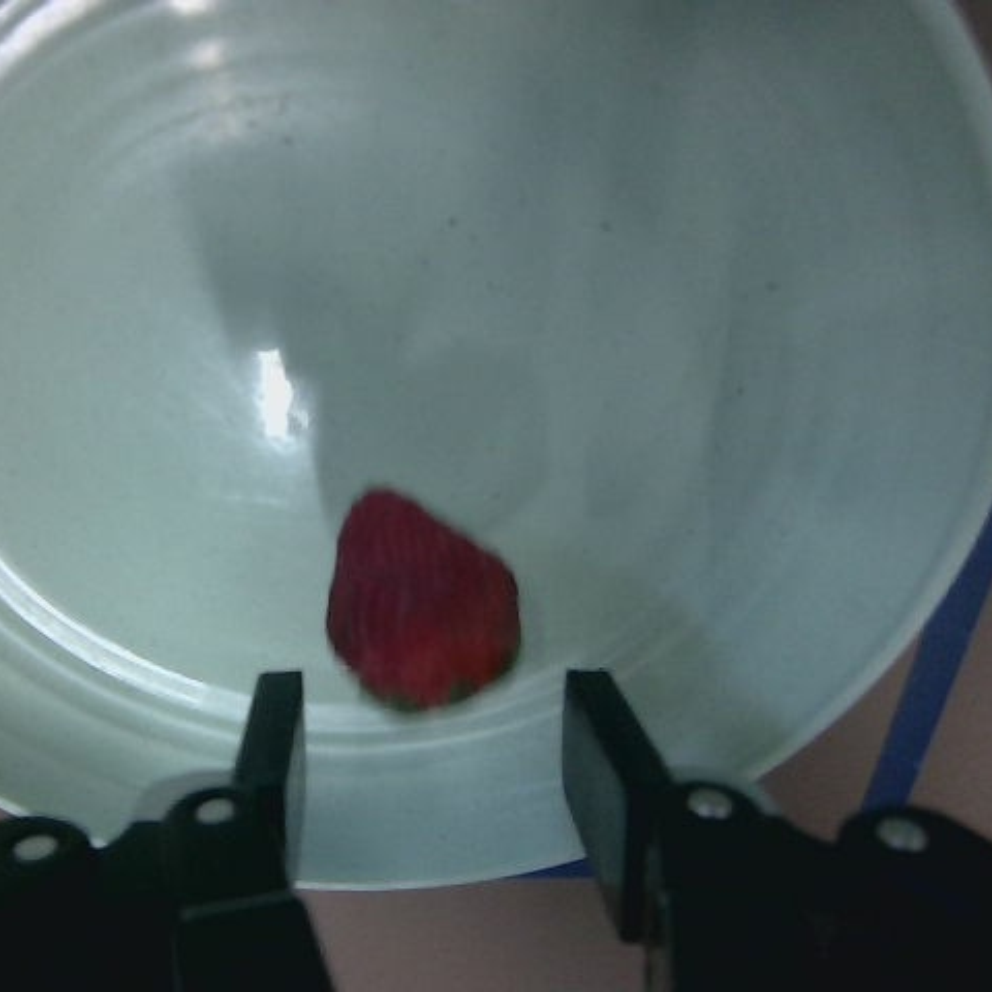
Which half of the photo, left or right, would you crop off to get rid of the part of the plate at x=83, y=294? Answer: Left.
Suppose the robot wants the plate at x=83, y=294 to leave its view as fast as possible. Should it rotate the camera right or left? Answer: Right.
